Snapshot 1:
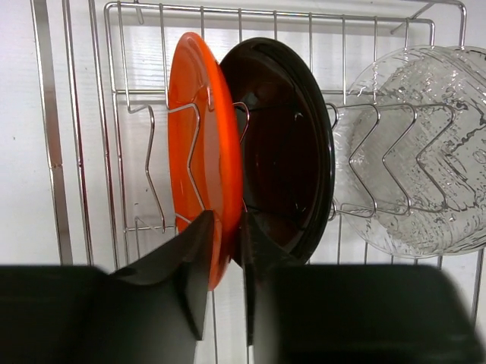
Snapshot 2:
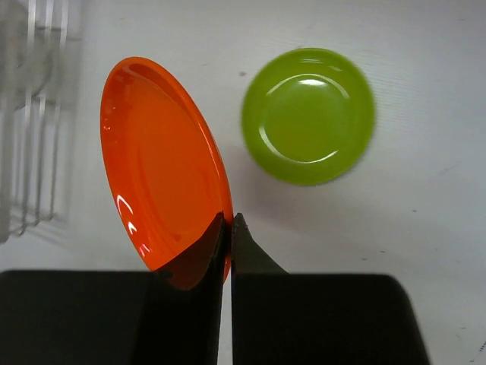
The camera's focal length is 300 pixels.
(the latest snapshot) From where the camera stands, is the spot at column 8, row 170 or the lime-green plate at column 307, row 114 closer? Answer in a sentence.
Depth-wise, of the spot at column 8, row 170 and the lime-green plate at column 307, row 114, the nearer is the lime-green plate at column 307, row 114.
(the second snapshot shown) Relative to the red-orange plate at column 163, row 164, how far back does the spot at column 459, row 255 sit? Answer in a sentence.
Along the optical axis, the spot at column 459, row 255 is offset behind the red-orange plate at column 163, row 164 by 104 mm.
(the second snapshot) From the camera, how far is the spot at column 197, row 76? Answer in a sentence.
The depth of the spot at column 197, row 76 is 395 mm.
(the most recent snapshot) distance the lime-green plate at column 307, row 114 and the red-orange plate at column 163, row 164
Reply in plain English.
Straight-line distance, the lime-green plate at column 307, row 114 to the red-orange plate at column 163, row 164: 202 mm.
